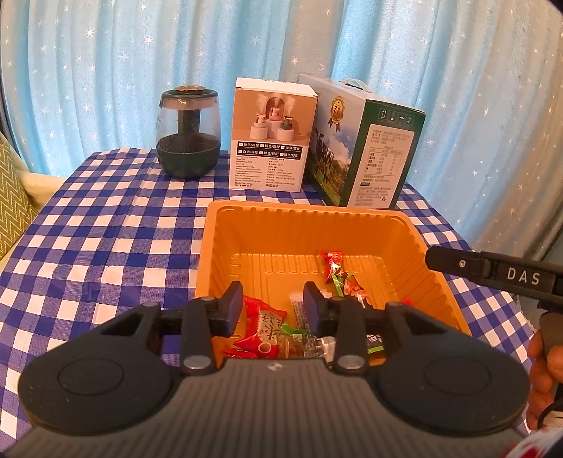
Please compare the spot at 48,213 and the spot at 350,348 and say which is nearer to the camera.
The spot at 350,348.
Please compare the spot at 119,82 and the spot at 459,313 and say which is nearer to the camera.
The spot at 459,313.
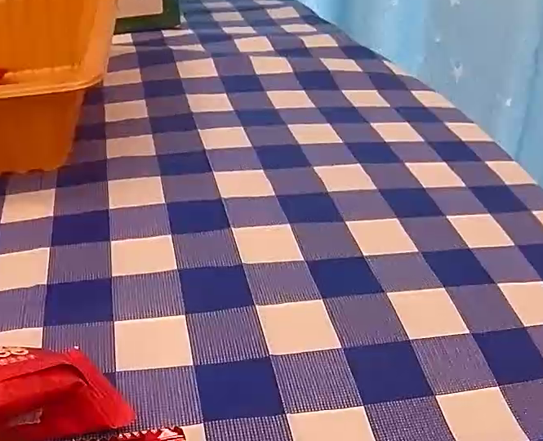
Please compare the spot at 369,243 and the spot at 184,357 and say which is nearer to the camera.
The spot at 184,357.
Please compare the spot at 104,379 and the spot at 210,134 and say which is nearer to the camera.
The spot at 104,379.
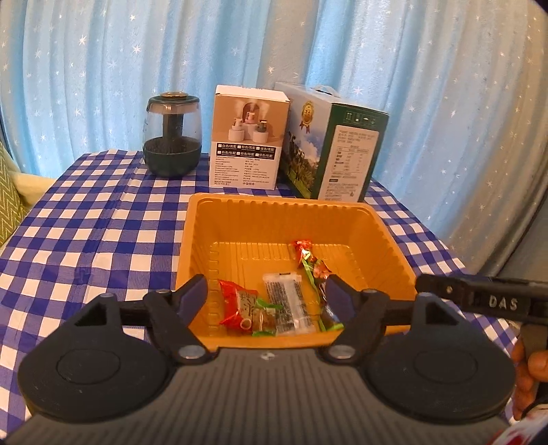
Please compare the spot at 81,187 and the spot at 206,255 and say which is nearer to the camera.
The spot at 206,255.
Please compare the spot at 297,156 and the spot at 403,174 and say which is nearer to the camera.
The spot at 297,156.
